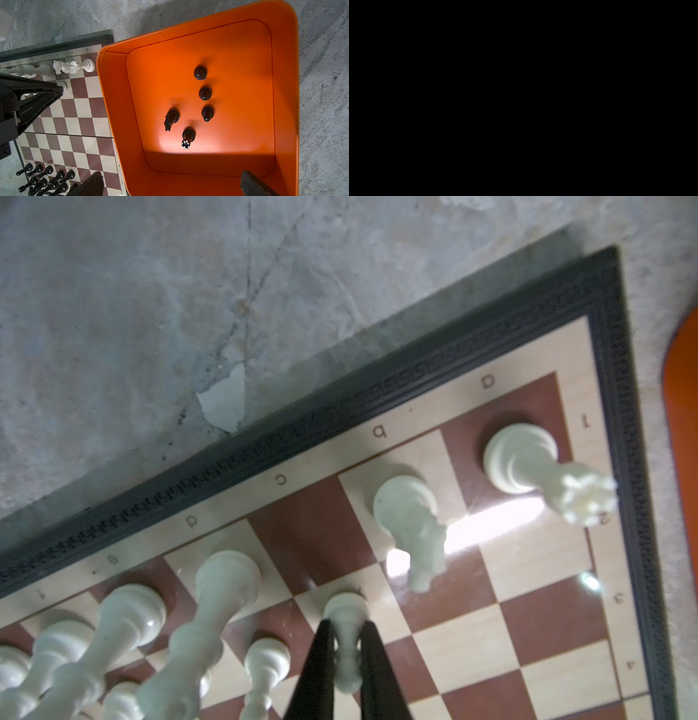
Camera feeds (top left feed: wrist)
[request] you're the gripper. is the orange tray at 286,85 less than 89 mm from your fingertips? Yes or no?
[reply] no
